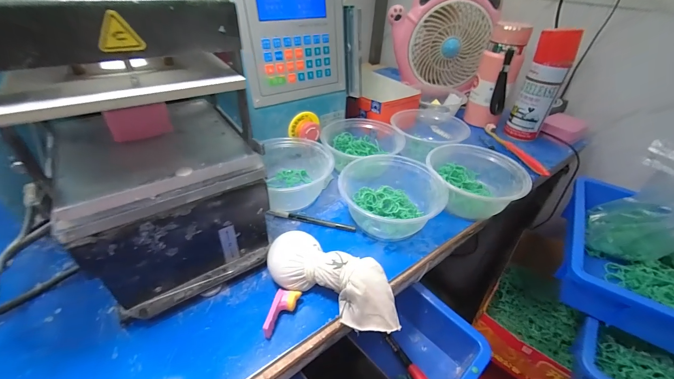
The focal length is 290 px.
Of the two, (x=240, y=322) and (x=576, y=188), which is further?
(x=576, y=188)

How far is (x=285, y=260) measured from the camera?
0.985 ft

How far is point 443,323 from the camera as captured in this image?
1.230 feet

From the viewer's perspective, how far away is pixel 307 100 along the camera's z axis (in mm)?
462

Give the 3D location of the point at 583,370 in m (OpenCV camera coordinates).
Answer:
(0.324, 0.238, 0.381)

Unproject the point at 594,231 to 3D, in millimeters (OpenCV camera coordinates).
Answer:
(451, 74, 506)

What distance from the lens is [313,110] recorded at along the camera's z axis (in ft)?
1.57

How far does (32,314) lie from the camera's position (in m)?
0.28

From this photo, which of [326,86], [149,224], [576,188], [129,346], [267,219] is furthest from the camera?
[576,188]

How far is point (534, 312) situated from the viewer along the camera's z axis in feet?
1.85

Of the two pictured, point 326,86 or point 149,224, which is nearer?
point 149,224

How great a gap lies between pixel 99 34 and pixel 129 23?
17mm

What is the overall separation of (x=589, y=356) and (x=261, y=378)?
0.43m

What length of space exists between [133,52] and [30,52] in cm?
4.5

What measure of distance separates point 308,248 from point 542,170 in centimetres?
44.1

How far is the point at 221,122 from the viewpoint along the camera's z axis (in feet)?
0.96

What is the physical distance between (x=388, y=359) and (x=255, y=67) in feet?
1.41

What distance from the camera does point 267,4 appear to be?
0.37 m

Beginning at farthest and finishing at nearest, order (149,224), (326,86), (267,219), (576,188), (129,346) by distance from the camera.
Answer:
1. (576,188)
2. (326,86)
3. (267,219)
4. (129,346)
5. (149,224)

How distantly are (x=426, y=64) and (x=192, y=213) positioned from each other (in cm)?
63.1

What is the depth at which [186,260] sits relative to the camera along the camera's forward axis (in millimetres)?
287

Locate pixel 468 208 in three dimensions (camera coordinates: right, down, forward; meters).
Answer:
(0.182, 0.026, 0.401)

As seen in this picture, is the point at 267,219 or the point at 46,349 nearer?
the point at 46,349
